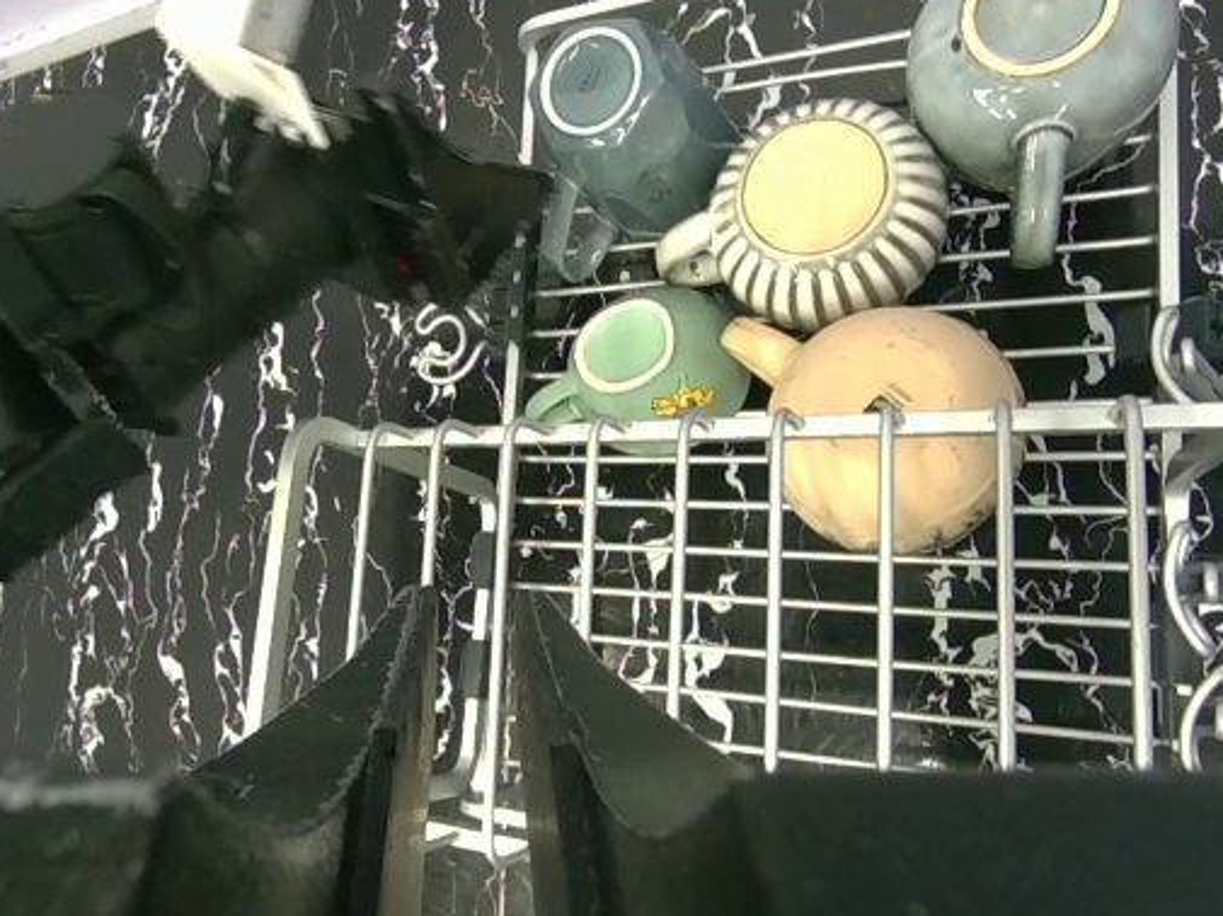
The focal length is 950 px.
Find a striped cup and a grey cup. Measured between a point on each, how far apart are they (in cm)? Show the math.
Striped cup: pixel (814, 209), depth ≈ 39.6 cm
Grey cup: pixel (1040, 20), depth ≈ 35.5 cm
Offset across the image ≈ 9.4 cm
Depth offset = 39.6 − 35.5 = 4.1 cm
Distance = √(offset across the image² + depth offset²) = √(9.4² + 4.1²) = 10.3 cm
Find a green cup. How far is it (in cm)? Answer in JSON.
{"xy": [652, 362], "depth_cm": 43.9}
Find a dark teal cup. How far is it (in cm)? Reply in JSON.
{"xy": [628, 107], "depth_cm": 40.4}
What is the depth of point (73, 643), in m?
0.733
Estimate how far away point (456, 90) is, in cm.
64.0
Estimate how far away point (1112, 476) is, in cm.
43.6
